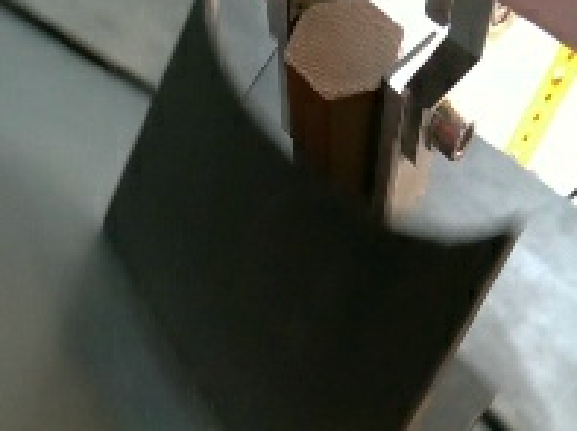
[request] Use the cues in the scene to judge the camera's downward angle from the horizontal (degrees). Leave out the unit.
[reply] 9
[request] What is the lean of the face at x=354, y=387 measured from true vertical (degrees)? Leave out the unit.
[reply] 0
